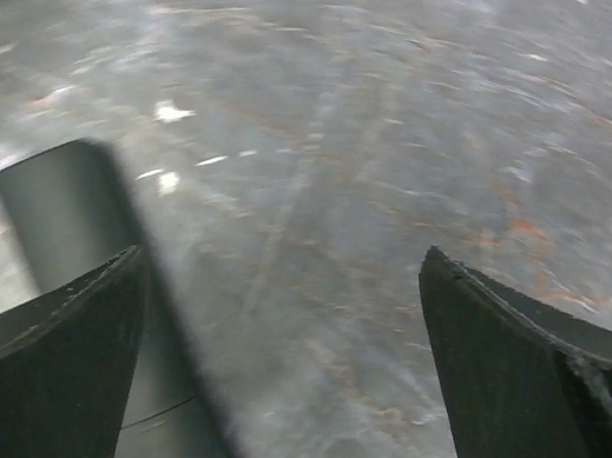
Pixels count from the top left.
the long slim matte black bar @ (61, 190) L/R of the gripper = left
the long slim matte black bar @ (61, 190) along-axis offset from the gripper tips = 0.030 metres
